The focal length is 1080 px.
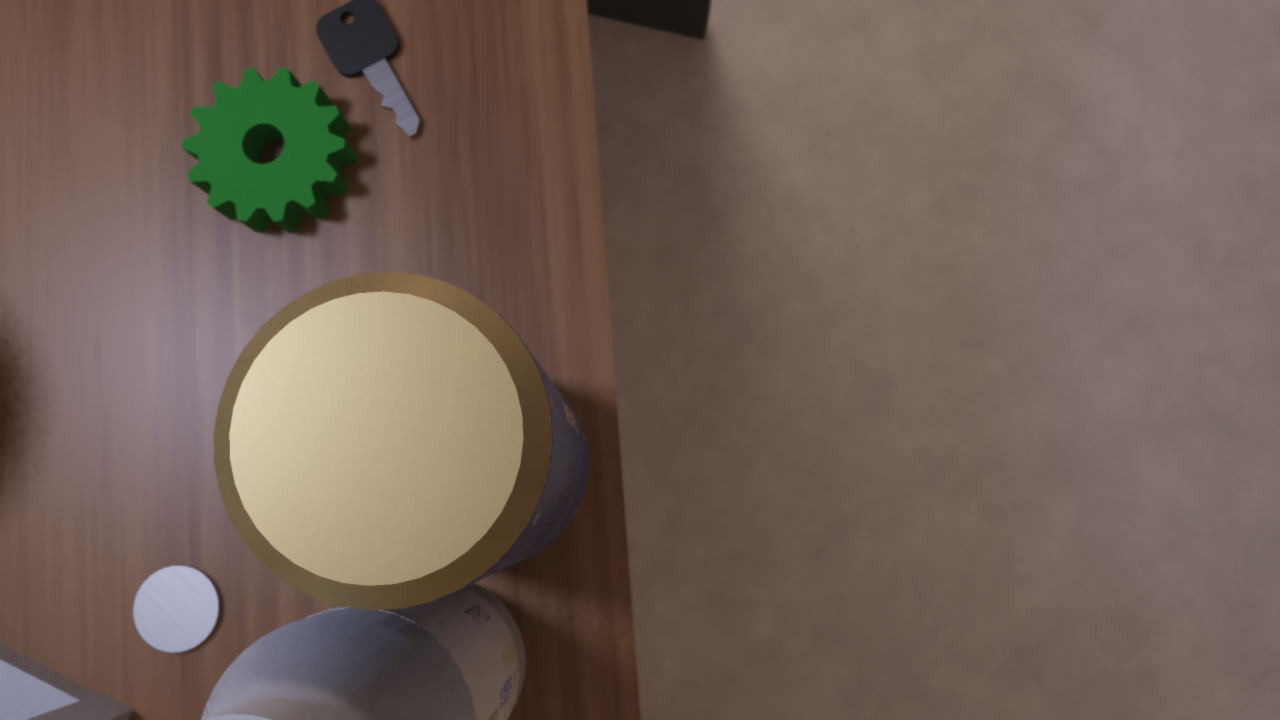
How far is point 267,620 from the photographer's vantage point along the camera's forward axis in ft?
0.961

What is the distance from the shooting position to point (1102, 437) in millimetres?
1107

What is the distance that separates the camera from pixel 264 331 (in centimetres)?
17.0

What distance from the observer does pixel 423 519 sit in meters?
0.164

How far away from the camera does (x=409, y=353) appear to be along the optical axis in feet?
0.548

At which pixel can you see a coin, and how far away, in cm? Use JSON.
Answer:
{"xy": [177, 608], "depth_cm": 29.1}

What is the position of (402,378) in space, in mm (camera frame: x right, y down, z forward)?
(-37, 3, 167)

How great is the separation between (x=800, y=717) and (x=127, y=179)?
91.5 centimetres

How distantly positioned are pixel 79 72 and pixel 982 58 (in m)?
1.027

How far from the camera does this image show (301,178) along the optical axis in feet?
0.969

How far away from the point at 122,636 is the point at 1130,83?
115.1cm

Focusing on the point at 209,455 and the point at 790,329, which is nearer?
the point at 209,455

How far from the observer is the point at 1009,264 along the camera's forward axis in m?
1.130

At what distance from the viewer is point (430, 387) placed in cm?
16.6

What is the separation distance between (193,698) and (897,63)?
1039 mm

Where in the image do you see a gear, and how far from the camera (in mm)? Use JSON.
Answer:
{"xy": [244, 140], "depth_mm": 298}

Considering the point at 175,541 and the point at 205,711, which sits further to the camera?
the point at 175,541

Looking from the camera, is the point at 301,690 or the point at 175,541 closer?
the point at 301,690

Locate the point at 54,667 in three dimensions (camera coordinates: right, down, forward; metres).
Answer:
(-0.158, 0.083, 0.291)
